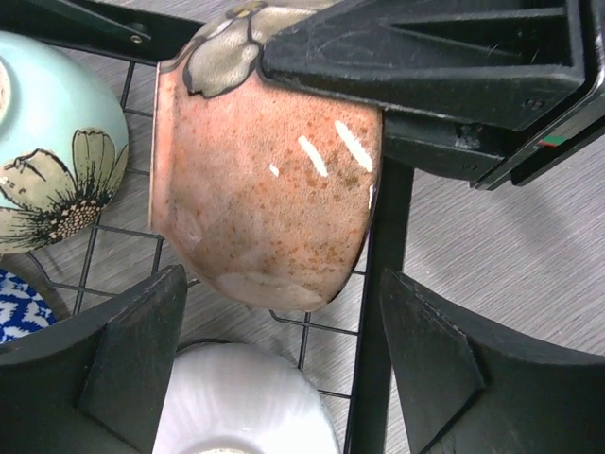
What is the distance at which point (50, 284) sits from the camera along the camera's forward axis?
218mm

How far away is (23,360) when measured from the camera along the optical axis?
0.064 meters

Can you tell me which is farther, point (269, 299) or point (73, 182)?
point (73, 182)

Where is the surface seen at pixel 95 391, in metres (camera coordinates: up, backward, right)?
(-0.033, -0.080, -0.042)

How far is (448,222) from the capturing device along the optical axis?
0.285 meters

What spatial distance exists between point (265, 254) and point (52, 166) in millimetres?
127

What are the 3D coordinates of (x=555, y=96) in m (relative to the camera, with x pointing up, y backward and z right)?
(0.033, -0.105, 0.064)

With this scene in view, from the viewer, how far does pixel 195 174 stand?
0.124 meters

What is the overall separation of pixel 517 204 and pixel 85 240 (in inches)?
11.48

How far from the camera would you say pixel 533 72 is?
0.331 ft

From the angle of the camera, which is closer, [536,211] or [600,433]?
[600,433]

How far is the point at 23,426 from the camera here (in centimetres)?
5.9

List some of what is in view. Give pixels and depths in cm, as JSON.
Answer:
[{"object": "white bowl", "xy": [243, 402], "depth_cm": 17.8}, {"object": "tan bowl", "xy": [267, 188], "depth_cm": 11.8}]

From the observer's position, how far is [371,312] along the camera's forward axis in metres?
0.224

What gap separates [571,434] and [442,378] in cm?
3.7

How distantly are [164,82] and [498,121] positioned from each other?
0.103 m

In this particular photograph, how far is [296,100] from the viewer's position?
11.6 cm

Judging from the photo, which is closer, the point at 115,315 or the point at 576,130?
the point at 115,315
